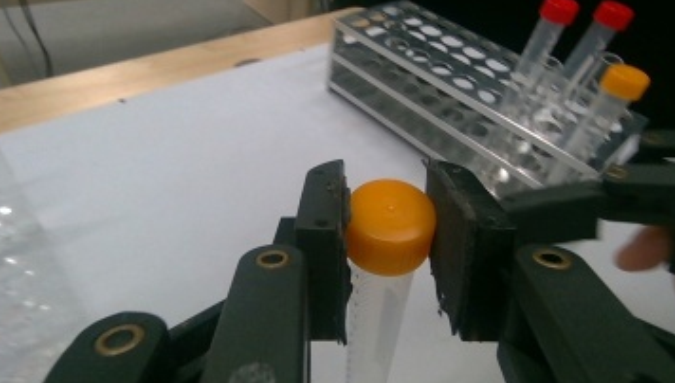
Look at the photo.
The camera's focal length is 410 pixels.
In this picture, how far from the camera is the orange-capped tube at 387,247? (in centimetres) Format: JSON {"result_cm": 8.1}
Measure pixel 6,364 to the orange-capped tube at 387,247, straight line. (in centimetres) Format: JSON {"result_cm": 20.8}
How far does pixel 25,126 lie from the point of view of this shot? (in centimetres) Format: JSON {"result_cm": 35.3}
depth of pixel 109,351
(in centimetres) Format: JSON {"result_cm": 5.5}
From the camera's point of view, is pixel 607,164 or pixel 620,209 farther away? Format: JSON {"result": "pixel 607,164"}
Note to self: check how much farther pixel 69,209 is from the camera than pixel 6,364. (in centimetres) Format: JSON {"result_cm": 8.0}
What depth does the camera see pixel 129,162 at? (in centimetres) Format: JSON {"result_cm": 30.9}
